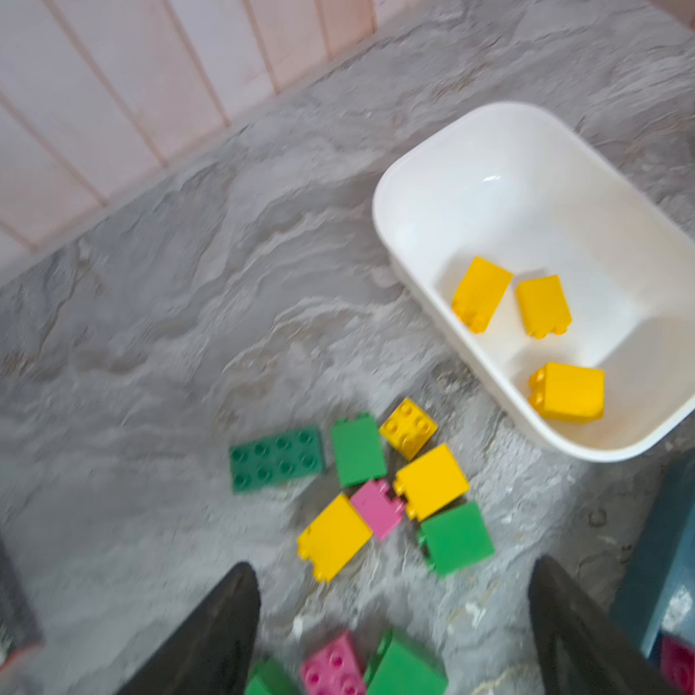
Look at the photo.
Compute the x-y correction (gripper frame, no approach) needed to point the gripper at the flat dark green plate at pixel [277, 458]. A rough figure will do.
left by 8 cm; down by 9 cm

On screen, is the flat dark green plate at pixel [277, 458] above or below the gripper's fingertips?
above

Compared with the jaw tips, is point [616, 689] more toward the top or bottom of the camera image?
bottom

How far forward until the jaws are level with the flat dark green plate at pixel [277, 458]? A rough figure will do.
roughly 16 cm

